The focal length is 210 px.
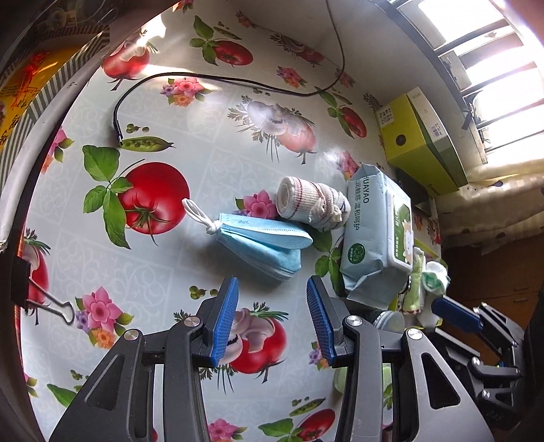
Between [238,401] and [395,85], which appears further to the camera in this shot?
[395,85]

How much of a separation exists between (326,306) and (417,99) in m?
0.450

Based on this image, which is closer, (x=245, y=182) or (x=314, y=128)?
(x=245, y=182)

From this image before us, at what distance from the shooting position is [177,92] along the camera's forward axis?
0.612ft

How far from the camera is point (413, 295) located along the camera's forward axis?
262mm

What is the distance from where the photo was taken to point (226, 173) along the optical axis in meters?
0.201

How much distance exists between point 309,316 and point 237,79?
30.6 cm

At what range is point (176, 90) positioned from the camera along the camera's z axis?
7.34 inches

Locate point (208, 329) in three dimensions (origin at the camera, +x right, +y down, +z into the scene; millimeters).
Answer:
(-25, 41, 74)

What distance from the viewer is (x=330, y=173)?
268 millimetres

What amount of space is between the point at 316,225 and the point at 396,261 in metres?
0.102

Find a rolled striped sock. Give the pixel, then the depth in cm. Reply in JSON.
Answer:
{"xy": [311, 205], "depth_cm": 19.4}

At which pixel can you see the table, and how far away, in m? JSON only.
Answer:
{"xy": [190, 190], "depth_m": 0.182}

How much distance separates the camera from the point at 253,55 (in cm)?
25.2

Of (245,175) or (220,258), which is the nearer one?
(220,258)

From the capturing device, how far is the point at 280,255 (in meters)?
0.186

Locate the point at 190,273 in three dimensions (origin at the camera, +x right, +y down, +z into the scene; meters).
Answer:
(-0.070, 0.039, 0.170)

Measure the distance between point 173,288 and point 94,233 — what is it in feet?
0.290

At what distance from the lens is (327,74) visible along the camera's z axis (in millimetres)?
336
